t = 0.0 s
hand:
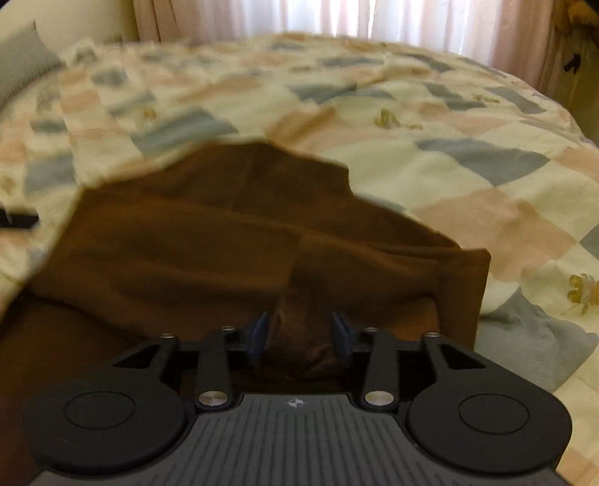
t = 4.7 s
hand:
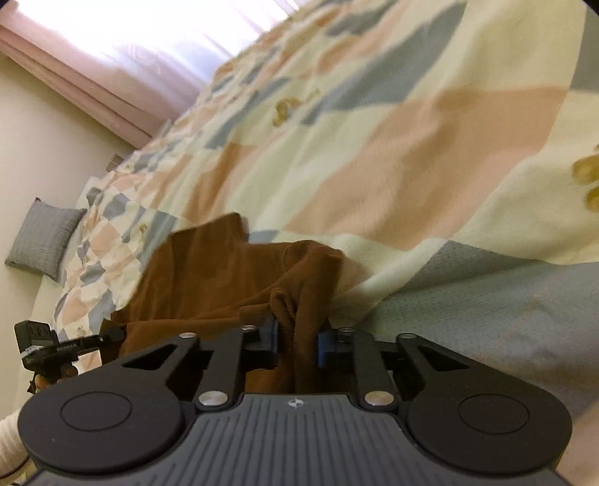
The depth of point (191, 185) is 40 cm.
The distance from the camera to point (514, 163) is 11 cm.
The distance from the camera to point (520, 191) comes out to 11 cm.
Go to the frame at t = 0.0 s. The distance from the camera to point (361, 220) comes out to 24 cm.
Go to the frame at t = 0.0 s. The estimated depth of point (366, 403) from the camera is 6 cm.
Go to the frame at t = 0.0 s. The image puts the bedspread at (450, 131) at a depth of 34 cm.
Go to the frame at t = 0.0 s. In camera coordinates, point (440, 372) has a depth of 6 cm.
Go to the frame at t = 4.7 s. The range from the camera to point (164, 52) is 113 cm.
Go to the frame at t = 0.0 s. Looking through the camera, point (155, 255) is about 19 cm away.
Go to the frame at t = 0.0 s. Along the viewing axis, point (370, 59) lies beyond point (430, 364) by 47 cm.
